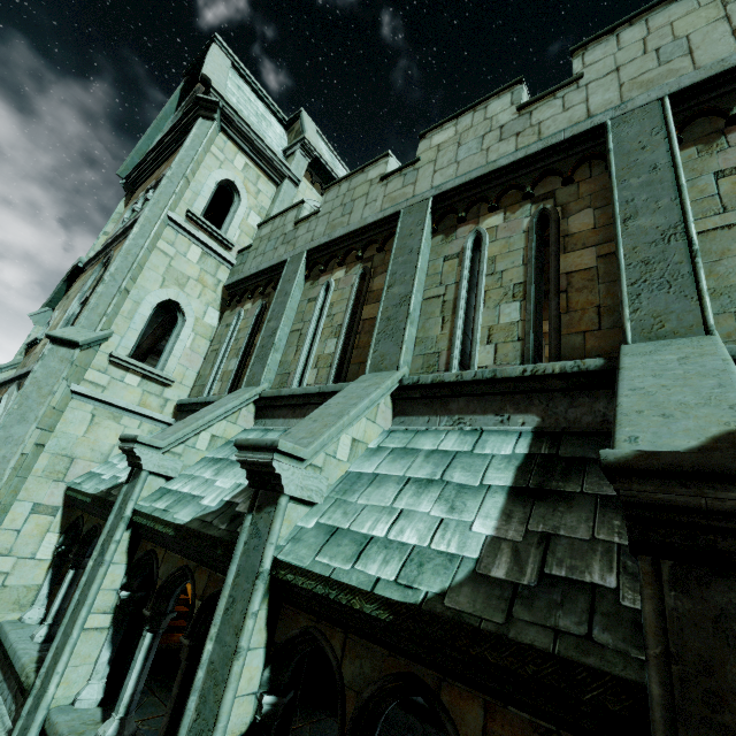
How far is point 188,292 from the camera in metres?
9.77

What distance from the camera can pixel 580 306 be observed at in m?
4.22

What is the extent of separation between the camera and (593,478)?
2.87 metres

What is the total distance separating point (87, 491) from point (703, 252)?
944cm

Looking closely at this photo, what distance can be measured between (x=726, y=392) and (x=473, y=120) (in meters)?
6.45

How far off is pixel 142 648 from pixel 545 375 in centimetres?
565

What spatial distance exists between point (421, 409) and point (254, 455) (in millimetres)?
2258

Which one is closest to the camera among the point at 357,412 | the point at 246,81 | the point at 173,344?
the point at 357,412

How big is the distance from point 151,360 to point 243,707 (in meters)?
15.4

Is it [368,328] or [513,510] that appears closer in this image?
[513,510]

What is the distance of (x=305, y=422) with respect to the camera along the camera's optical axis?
4344 millimetres

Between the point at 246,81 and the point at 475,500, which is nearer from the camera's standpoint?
the point at 475,500

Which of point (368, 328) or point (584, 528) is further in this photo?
point (368, 328)

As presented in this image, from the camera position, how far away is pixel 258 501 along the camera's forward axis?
12.1 ft

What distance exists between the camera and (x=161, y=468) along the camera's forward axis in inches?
220

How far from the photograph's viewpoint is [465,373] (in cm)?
452

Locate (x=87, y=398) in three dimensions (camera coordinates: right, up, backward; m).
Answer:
(-5.92, -0.64, -7.79)

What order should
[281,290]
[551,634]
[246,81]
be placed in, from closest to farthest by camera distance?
[551,634] < [281,290] < [246,81]

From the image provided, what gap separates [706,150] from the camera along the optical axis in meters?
4.13

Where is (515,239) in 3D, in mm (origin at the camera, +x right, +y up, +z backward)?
(2091, 1814, -5207)

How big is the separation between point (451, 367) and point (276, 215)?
7987mm

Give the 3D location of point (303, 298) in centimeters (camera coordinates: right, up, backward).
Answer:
(-142, 152, -804)

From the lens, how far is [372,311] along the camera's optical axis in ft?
21.1
